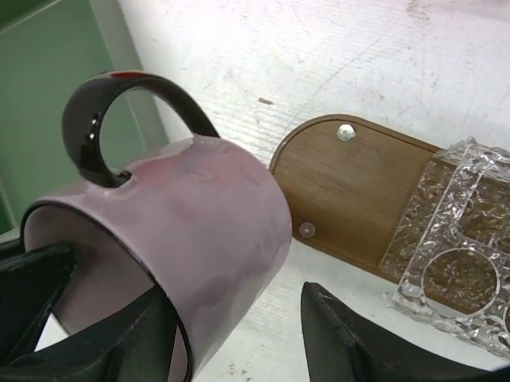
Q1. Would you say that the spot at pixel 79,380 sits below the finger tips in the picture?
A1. yes

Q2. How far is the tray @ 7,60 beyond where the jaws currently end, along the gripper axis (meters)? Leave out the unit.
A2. 0.28

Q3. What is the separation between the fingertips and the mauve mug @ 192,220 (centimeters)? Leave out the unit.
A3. 3

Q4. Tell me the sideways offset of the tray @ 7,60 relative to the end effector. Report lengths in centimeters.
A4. 22 left

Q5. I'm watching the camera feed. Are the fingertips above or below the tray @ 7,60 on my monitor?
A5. below

